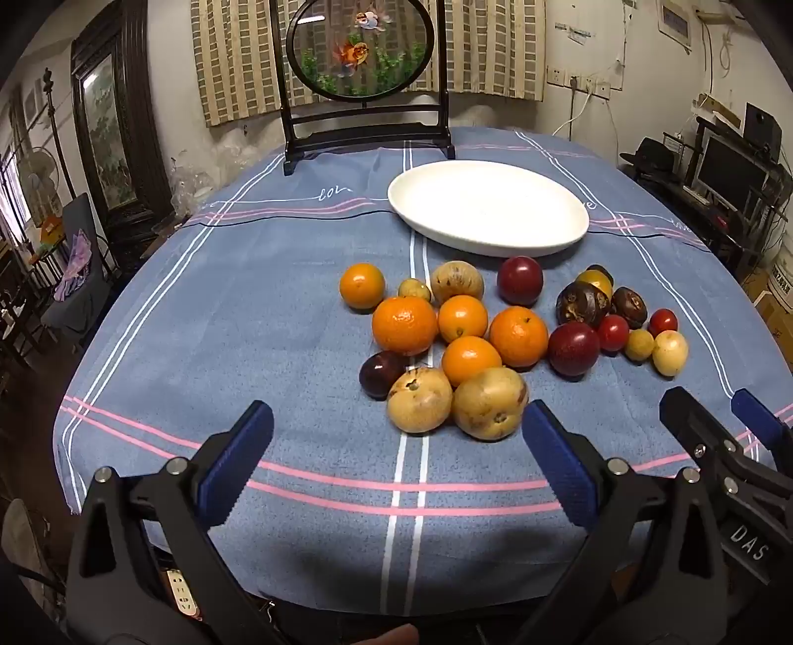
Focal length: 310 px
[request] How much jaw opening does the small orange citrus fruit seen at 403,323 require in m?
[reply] roughly 0.044 meters
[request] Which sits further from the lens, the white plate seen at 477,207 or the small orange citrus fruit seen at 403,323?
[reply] the white plate
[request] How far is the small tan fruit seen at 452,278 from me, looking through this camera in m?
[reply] roughly 0.223 meters
